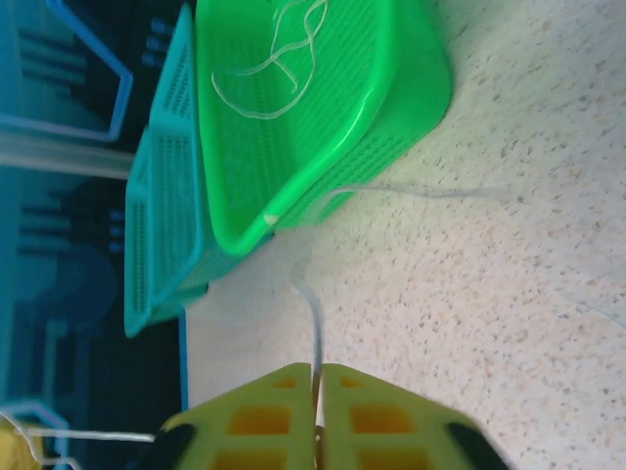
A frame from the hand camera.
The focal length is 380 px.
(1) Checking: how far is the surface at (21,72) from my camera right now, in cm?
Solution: Roughly 61.6 centimetres
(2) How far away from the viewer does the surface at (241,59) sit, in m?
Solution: Roughly 0.470 metres
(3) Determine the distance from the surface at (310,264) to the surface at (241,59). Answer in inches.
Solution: Roughly 10.7 inches
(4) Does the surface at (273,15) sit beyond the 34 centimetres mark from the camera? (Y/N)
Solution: Y
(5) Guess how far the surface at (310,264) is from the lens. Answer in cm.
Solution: Roughly 40.5 centimetres
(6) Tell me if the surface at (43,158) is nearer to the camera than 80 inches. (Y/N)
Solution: Y
